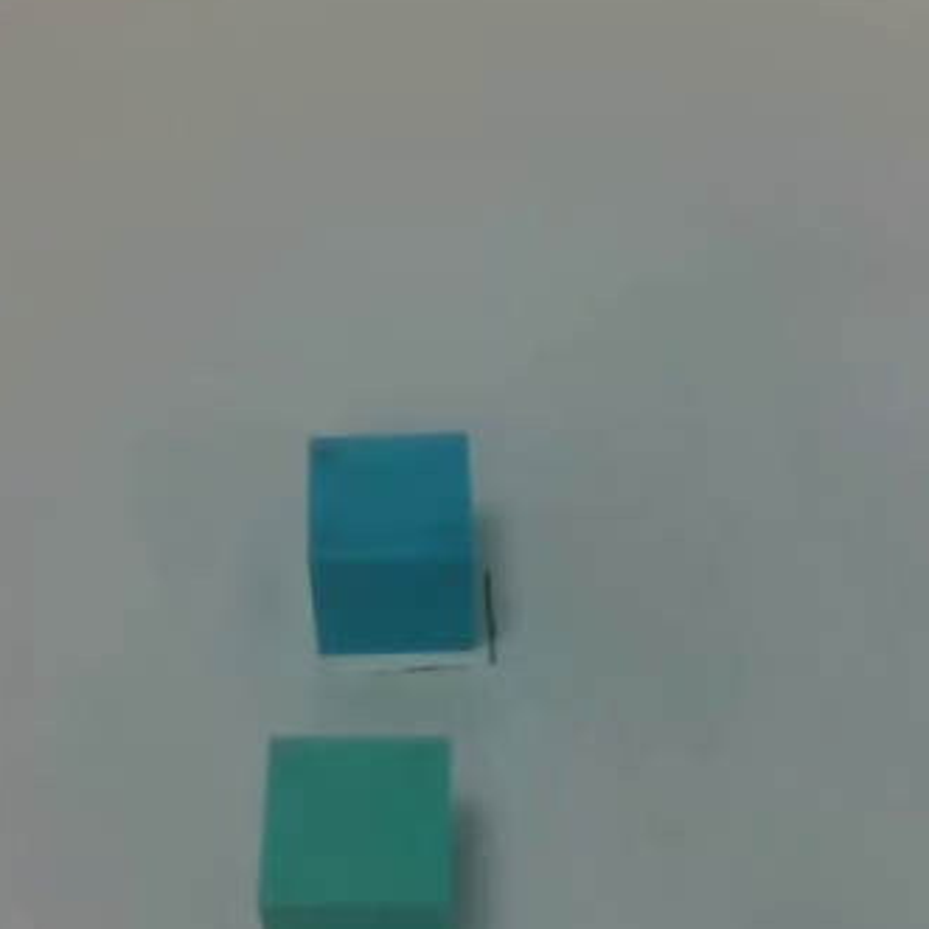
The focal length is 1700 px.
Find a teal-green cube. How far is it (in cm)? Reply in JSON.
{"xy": [357, 857], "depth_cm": 36.1}
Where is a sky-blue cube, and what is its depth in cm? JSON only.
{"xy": [394, 540], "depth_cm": 41.0}
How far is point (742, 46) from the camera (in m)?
0.61
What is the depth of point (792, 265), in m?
0.54
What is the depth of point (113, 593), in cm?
45.1
